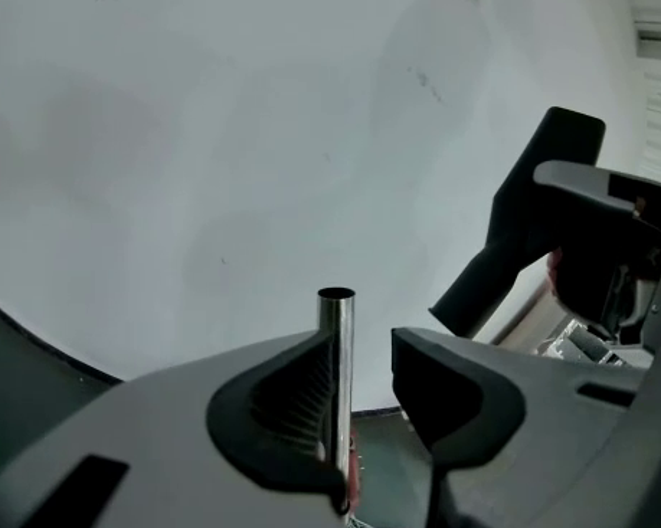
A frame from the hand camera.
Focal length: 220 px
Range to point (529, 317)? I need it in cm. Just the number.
76.4
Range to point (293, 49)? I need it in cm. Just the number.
20.4
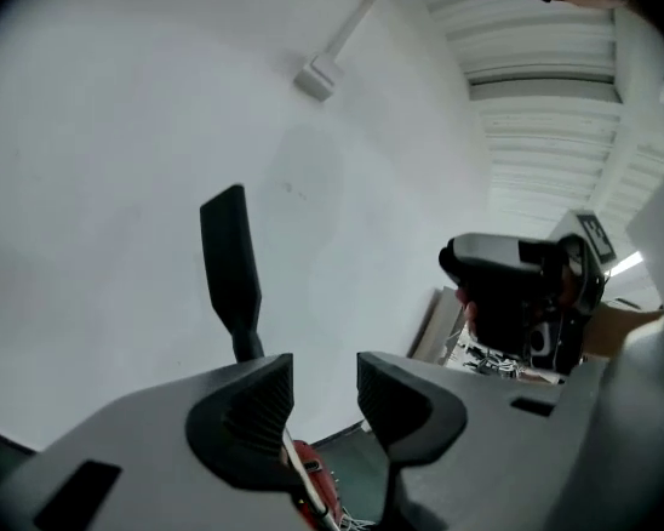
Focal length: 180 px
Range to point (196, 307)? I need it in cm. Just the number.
30.2
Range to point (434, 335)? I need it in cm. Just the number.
98.6
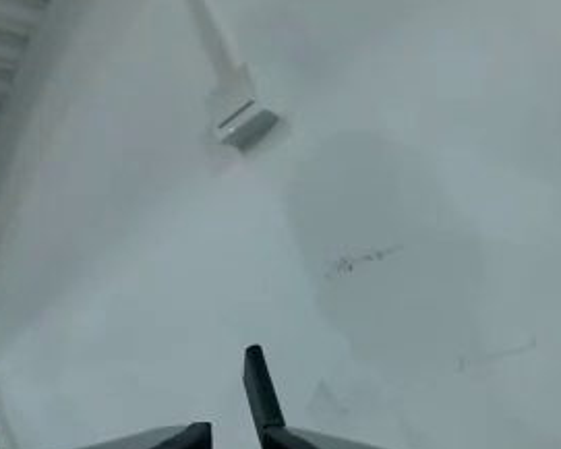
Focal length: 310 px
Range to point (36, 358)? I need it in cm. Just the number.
99.1
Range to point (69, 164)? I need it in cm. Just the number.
78.7
